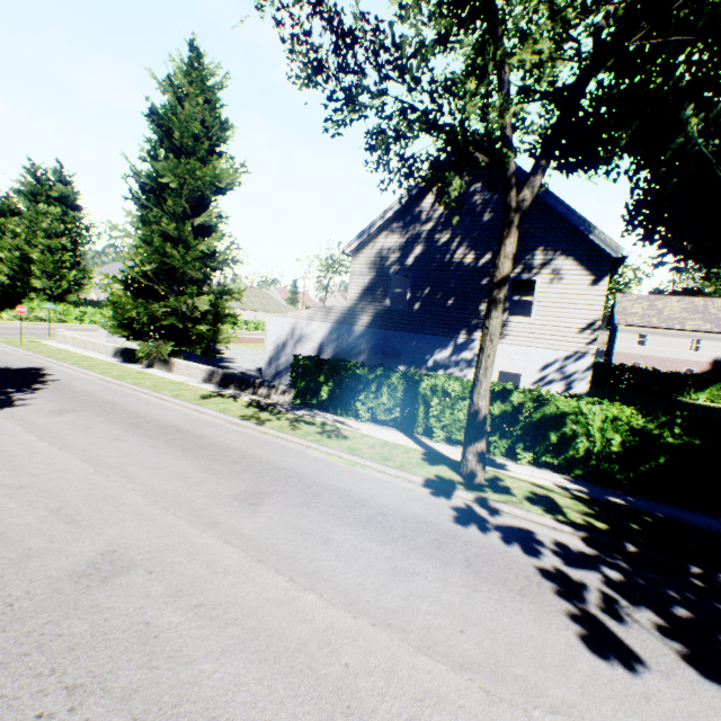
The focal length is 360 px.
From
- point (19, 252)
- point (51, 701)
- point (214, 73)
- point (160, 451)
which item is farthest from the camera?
point (19, 252)

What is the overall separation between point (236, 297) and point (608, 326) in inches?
2213

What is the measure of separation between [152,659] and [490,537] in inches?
219

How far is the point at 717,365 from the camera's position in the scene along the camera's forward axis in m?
41.2

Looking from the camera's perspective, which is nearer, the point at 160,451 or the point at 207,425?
the point at 160,451

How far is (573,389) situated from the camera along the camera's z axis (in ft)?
42.0

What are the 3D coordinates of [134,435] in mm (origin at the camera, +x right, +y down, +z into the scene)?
(-6168, 2046, 9844)

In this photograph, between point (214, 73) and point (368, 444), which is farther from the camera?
point (214, 73)

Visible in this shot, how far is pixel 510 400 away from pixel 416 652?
7.99 metres

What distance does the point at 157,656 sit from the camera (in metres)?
3.85

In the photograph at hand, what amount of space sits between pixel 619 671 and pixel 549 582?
1.46m

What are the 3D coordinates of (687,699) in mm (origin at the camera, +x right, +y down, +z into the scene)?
(3667, 3793, 4039)

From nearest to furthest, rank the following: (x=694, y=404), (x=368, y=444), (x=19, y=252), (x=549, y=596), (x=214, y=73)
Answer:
(x=549, y=596) → (x=368, y=444) → (x=214, y=73) → (x=694, y=404) → (x=19, y=252)

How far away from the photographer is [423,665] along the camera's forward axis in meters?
4.09

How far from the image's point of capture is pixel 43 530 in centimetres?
563

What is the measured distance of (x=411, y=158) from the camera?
322 inches

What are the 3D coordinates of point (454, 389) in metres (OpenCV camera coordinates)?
(3.04, 0.93, 11.66)

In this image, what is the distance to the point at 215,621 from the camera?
14.3 ft

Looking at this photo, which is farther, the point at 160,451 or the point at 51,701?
the point at 160,451

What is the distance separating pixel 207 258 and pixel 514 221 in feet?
56.0

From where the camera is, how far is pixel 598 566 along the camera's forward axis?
6.33m

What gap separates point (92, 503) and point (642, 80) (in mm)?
16493

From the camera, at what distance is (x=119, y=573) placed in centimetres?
492
